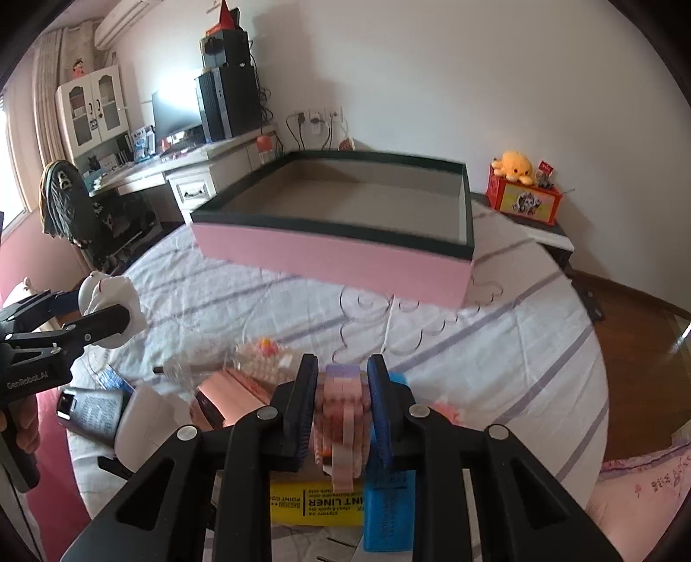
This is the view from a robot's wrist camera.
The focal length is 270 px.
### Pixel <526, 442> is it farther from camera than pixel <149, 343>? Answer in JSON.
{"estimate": false}

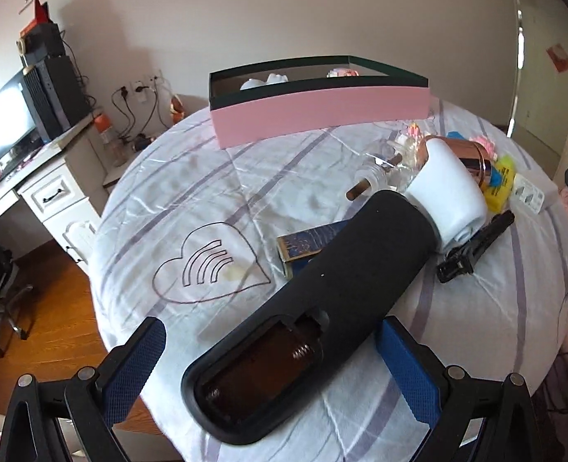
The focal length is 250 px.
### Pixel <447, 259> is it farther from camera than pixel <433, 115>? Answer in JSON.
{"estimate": false}

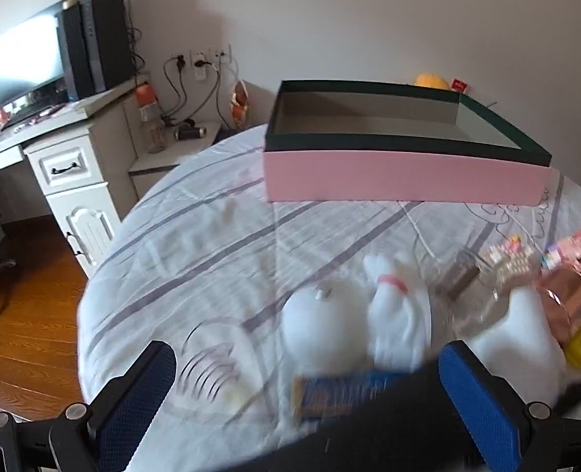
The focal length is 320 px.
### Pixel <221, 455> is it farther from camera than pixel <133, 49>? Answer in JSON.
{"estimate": false}

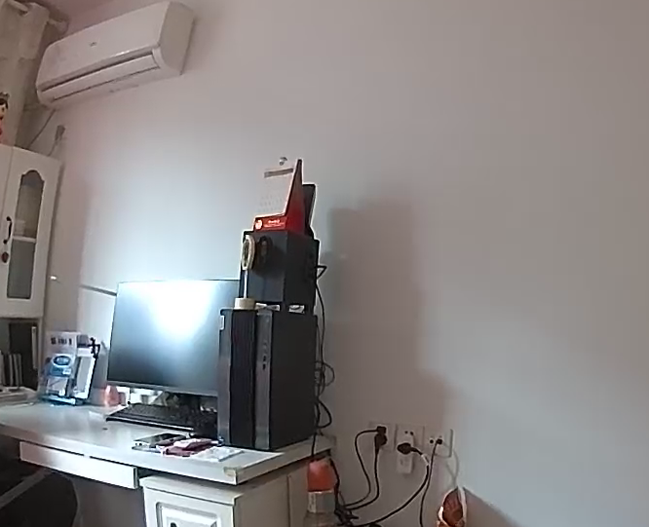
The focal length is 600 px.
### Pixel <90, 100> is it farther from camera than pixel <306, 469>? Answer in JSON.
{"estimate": true}

